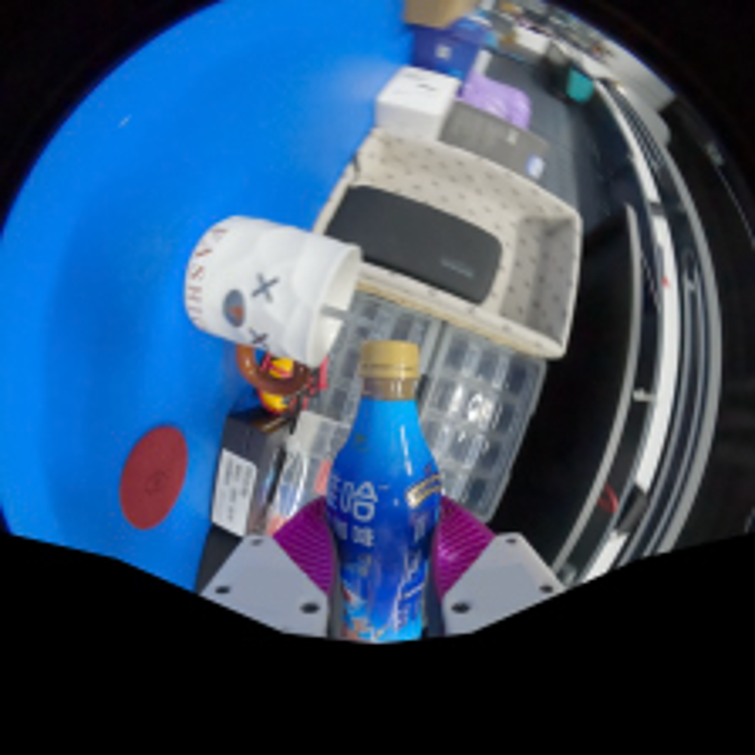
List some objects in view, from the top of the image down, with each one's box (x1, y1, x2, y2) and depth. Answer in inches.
1. white paper cup: [185, 216, 361, 367], 5.3 in
2. black box: [212, 408, 290, 536], 10.8 in
3. red round coaster: [118, 428, 189, 529], 6.1 in

